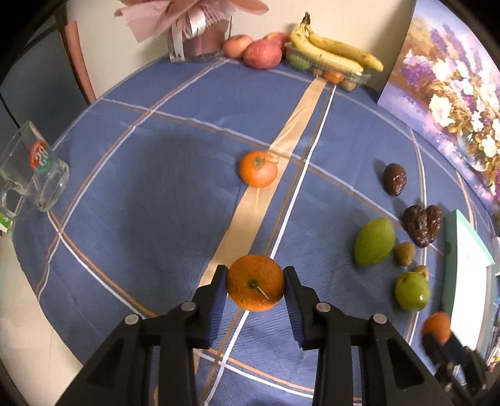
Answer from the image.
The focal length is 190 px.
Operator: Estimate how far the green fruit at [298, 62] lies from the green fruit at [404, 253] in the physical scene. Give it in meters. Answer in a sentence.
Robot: The distance from the green fruit at [404, 253] to the green fruit at [298, 62] is 0.397 m.
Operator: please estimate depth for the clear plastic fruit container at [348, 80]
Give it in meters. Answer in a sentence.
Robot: In camera coordinates, the clear plastic fruit container at [348, 80] has a depth of 0.281 m.
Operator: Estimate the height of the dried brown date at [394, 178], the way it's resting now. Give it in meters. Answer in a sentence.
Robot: As it sits, the dried brown date at [394, 178] is 0.025 m tall.
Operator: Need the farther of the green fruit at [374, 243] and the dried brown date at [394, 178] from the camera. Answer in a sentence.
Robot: Looking at the green fruit at [374, 243] and the dried brown date at [394, 178], the one further back is the dried brown date.
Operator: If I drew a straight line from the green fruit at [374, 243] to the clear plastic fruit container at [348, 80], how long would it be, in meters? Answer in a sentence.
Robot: Going straight from the green fruit at [374, 243] to the clear plastic fruit container at [348, 80] covers 0.350 m.
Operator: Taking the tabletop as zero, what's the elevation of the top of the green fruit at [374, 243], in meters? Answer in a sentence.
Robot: The top of the green fruit at [374, 243] is 0.031 m above the tabletop.
